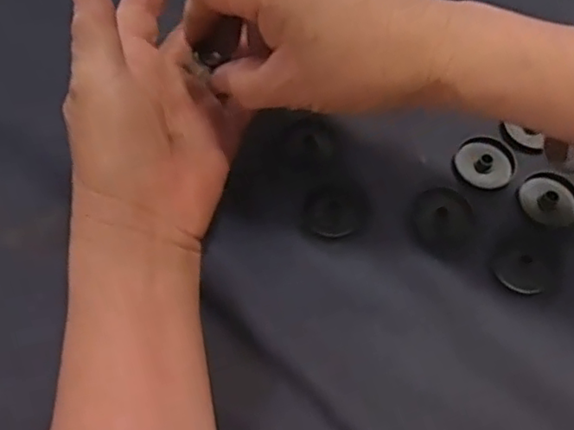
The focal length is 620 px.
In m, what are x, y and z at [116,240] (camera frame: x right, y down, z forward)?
(-0.070, 0.010, 0.258)

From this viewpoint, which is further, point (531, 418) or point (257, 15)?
point (531, 418)

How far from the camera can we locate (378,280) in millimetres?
318

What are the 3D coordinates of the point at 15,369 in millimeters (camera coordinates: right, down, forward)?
(-131, 74, 304)

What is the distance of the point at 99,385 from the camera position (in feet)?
0.804

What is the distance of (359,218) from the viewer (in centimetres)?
33.2

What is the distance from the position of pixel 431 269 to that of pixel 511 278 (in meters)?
0.039

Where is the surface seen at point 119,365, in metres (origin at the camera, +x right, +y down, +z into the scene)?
(-0.066, 0.060, 0.248)

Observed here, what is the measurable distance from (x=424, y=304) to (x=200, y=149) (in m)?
0.135

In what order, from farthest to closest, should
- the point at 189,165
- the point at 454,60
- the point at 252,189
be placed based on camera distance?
1. the point at 252,189
2. the point at 189,165
3. the point at 454,60

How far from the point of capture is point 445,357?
30.2 cm

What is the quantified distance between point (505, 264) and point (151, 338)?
178 mm

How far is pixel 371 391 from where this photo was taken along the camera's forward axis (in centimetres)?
29.3

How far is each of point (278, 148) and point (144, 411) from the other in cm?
15.8

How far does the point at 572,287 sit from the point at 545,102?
4.59 inches

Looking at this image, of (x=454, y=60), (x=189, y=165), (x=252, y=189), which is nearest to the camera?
(x=454, y=60)

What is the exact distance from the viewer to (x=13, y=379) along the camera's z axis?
0.989 feet

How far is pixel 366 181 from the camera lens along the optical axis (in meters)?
0.339

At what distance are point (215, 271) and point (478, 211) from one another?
0.465 ft

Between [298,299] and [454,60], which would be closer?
[454,60]

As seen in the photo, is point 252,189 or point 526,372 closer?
point 526,372

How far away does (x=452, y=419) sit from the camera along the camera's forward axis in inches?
11.45

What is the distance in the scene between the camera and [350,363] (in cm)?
29.7
